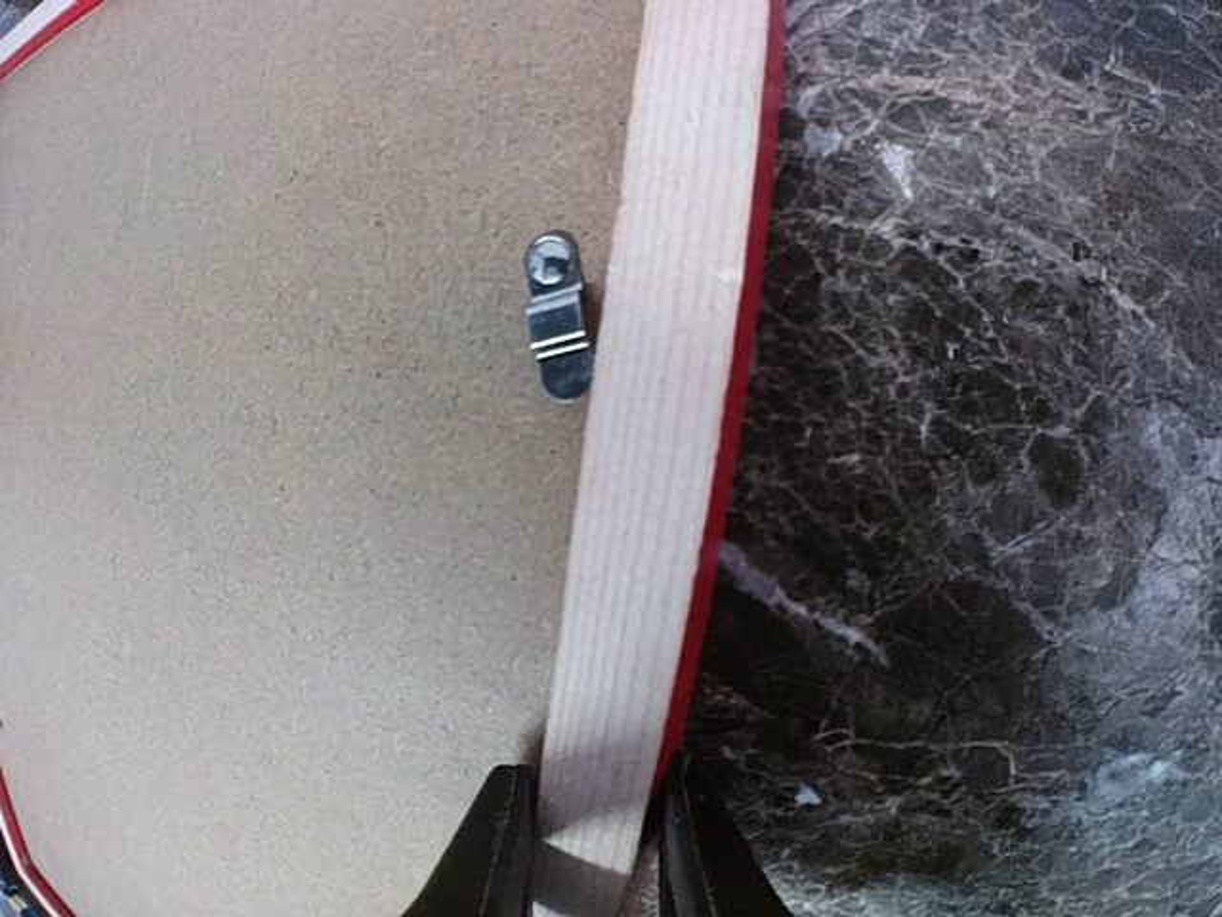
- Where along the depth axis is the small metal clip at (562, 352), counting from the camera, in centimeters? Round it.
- 9 cm.
